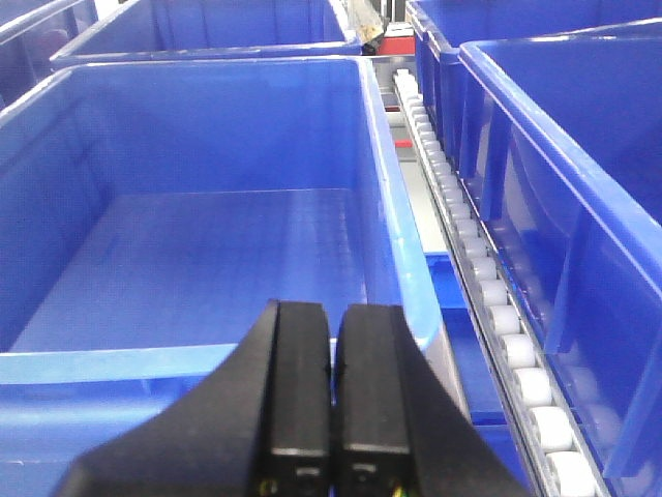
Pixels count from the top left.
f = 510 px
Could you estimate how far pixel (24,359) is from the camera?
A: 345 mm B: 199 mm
B

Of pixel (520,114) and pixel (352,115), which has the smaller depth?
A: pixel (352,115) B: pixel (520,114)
B

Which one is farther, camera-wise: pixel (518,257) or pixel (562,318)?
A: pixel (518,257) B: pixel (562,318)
A

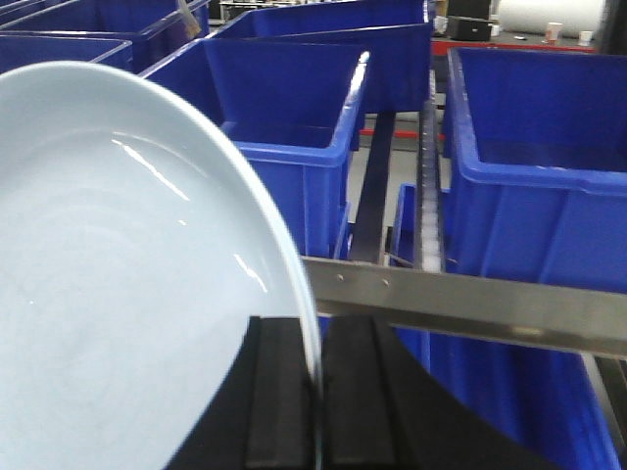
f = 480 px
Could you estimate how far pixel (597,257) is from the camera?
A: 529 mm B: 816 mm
A

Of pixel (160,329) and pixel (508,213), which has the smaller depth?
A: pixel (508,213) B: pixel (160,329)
B

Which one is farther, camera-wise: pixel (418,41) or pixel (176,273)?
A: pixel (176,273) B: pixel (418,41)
B

